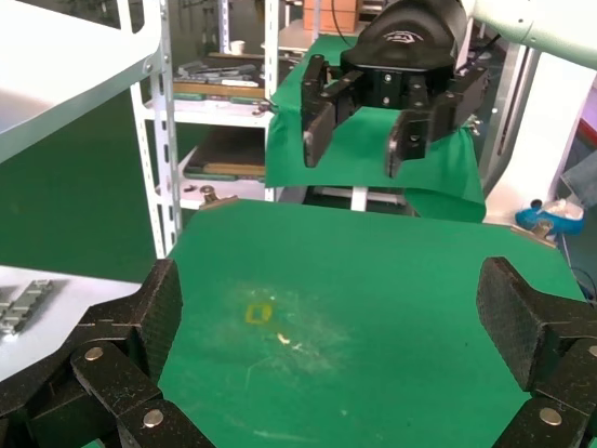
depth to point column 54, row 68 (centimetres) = 49.0
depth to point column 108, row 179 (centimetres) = 235.6
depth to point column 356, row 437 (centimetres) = 44.0
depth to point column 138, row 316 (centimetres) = 12.2
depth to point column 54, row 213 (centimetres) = 208.6
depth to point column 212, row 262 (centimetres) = 64.9
